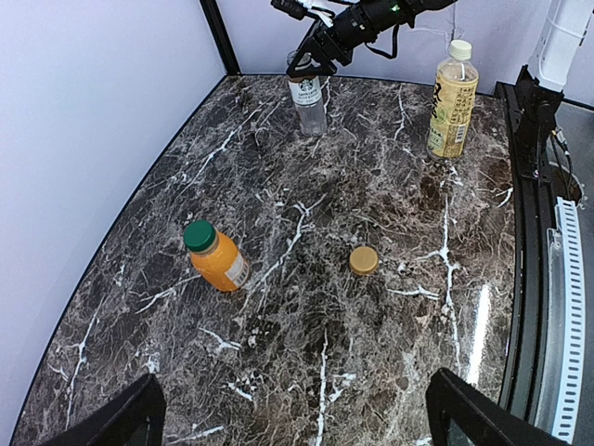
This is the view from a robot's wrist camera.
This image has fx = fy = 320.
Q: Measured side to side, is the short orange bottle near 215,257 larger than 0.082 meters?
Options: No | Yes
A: No
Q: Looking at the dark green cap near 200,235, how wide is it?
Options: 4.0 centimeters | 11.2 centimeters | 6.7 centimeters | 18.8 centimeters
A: 4.0 centimeters
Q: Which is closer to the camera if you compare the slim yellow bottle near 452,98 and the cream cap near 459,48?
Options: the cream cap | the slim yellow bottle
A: the cream cap
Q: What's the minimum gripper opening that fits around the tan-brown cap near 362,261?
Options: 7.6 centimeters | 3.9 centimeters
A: 3.9 centimeters
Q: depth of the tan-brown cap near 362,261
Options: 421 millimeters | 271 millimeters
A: 421 millimeters
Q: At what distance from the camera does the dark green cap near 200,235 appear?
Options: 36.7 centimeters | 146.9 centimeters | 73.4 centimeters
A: 36.7 centimeters
